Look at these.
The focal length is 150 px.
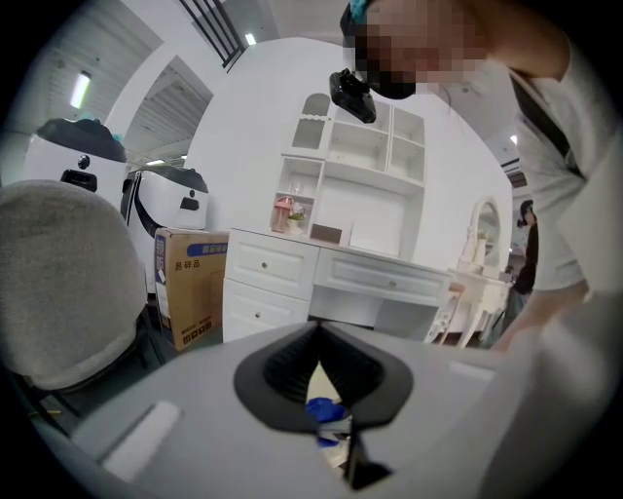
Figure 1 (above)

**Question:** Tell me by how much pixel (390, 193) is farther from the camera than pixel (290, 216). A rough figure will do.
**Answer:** 172 millimetres behind.

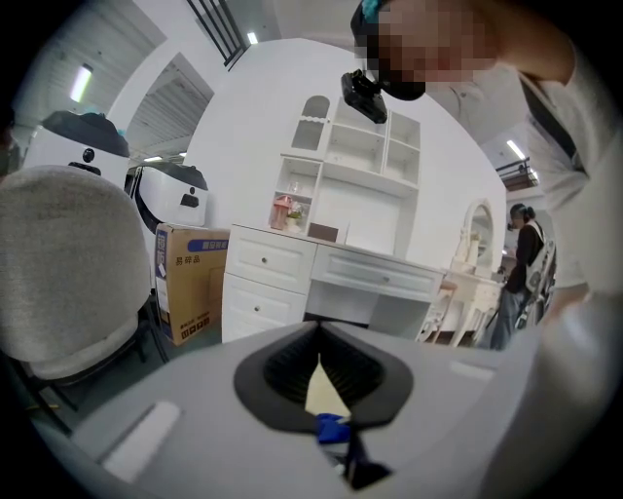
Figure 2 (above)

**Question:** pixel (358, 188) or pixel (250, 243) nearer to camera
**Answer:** Pixel (250, 243), it seems.

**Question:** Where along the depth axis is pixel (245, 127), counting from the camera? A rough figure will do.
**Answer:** Somewhere near 1116 millimetres.

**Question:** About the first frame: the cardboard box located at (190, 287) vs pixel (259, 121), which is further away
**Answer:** Pixel (259, 121), by depth.

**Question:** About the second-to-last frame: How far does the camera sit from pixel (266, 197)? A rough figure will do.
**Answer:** Estimated at 1143 millimetres.

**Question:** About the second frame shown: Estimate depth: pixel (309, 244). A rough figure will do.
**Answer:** The depth is 570 millimetres.

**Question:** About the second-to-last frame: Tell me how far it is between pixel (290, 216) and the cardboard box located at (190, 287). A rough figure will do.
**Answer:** I get 717 millimetres.

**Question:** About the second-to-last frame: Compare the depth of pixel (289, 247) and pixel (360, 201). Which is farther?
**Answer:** Pixel (360, 201) is further.

